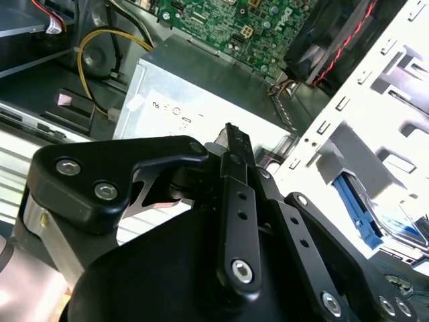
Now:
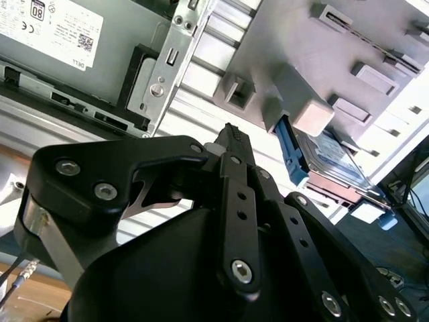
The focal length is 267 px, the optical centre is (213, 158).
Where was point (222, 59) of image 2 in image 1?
hidden
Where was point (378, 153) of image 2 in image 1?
[418, 197]
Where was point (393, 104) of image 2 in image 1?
out of view
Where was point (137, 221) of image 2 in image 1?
hidden
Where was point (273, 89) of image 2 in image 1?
[330, 145]
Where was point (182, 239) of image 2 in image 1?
on the gripper
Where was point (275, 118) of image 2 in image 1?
[335, 174]
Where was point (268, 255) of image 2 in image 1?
on the gripper
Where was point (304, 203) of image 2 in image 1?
on the gripper
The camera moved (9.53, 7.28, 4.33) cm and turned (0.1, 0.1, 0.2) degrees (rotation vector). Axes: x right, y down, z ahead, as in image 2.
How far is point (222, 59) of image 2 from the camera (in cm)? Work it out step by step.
In image 1: hidden, so can't triangulate
Estimated depth: about 34.0 cm
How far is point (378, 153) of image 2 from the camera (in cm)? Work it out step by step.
In image 1: (418, 197)
Lens distortion: small
Corrected for the turn = (418, 197) rotated by (-0.1, -0.1, -0.2) degrees = (417, 197)
Parallax in y = 197 - 153 = 44 px
Pixels from centre = 197 - 158 = 39 px
Depth = (focal length * move down - pixels from centre * move ahead) / parallax = (267 * 7.28 - 39 * 4.33) / 44 = (1943.76 - 168.87) / 44 = 1774.89 / 44 = 40.3 cm
